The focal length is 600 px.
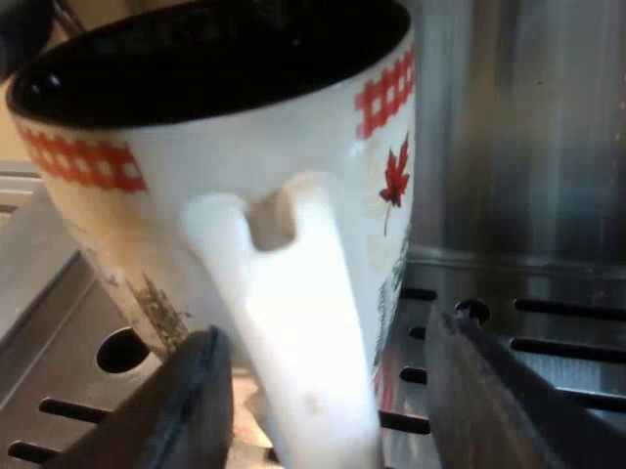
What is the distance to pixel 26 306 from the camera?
27.0 cm

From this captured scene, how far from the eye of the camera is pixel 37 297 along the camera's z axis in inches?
10.78
